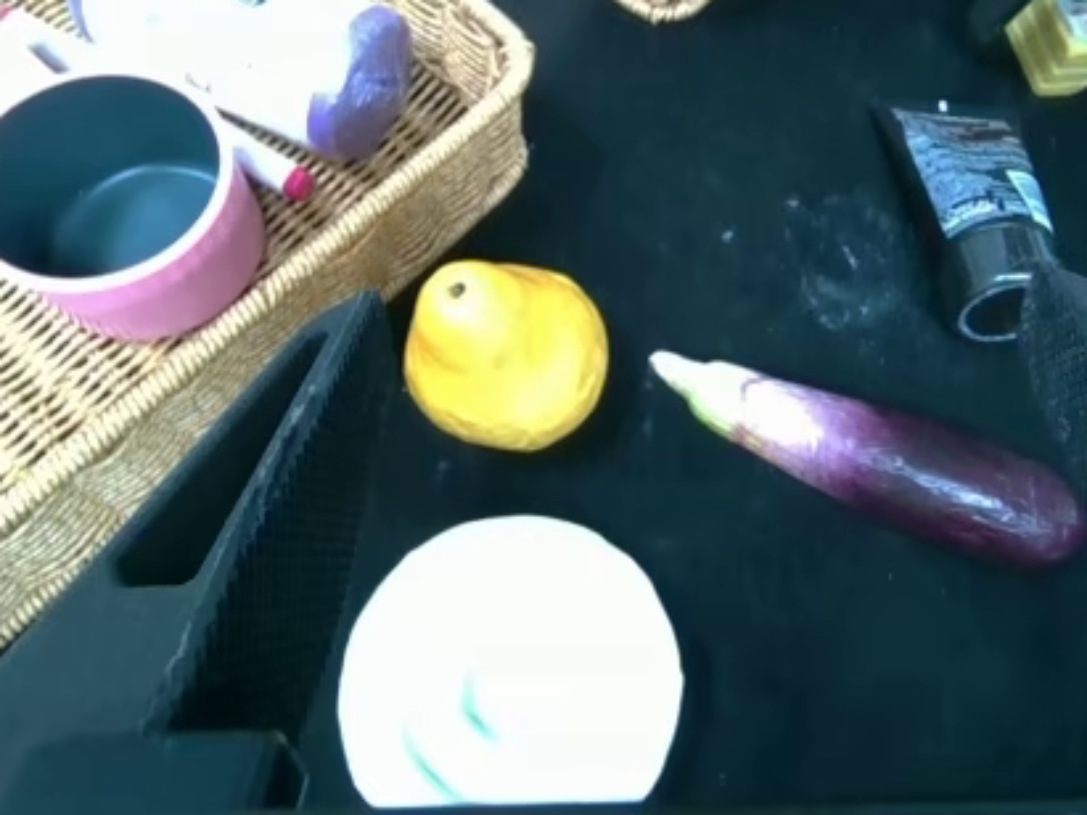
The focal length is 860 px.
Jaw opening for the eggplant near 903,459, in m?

The width of the eggplant near 903,459 is 0.04 m.

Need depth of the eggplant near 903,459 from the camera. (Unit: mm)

The distance between the lens and the eggplant near 903,459 is 312 mm.

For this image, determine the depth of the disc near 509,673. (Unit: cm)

The disc near 509,673 is at a depth of 28 cm.

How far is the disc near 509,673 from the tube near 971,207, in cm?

The distance of the disc near 509,673 from the tube near 971,207 is about 26 cm.

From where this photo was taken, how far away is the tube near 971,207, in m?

From where the picture was taken, the tube near 971,207 is about 0.36 m away.

